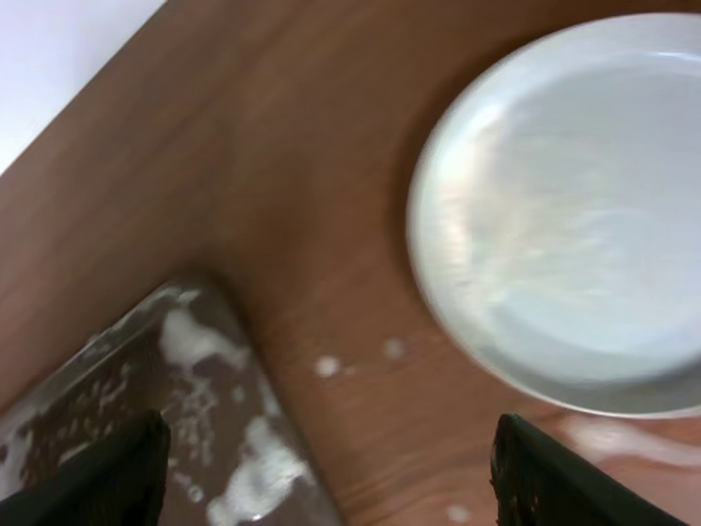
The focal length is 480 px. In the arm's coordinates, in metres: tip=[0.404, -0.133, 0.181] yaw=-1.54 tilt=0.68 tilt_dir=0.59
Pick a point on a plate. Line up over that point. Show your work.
Plate: at (605, 206)
Going straight down, the gripper lands at: (462, 366)
Offset right in the image ≈ 0.076 m
Offset up in the image ≈ 0.083 m
Image right, in the arm's axes = (cos(yaw), sin(yaw)) = (cos(-1.54), sin(-1.54)) = (0.031, -1.000)
Image up, in the arm's axes = (-sin(yaw), cos(yaw)) = (1.000, 0.031)
Move = offset right × image right + offset up × image up = 0.076 × (0.031, -1.000) + 0.083 × (1.000, 0.031) = (0.085, -0.073) m
New position = tip + move = (0.404, -0.133) + (0.085, -0.073) = (0.489, -0.206) m
Length of the move = √(0.085² + (-0.073)²) = 0.112 m
Lined up before the move (within 0.02 m)? 0.112 ≥ 0.02, so no
